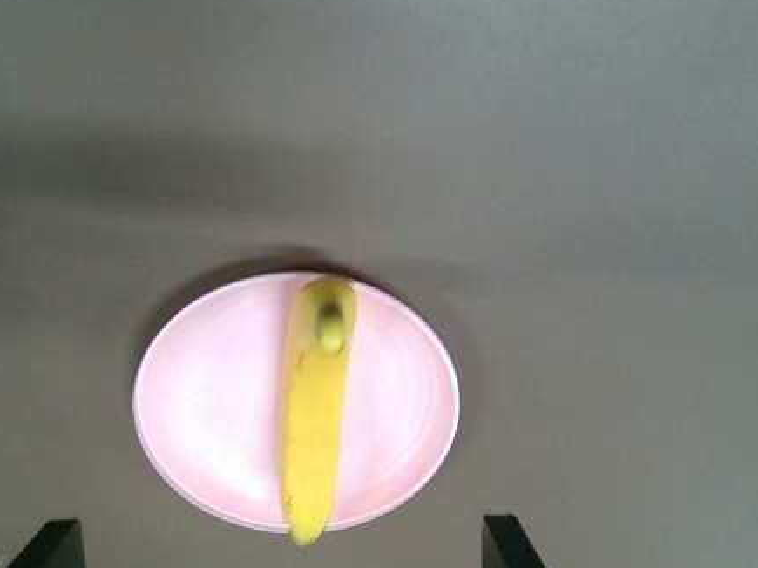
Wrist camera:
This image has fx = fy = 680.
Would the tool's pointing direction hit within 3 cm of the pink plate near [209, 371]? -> no
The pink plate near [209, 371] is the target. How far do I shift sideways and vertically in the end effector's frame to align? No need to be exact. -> left 6 cm, down 2 cm
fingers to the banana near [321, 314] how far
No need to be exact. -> roughly 18 cm
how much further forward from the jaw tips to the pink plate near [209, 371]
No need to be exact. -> roughly 24 cm
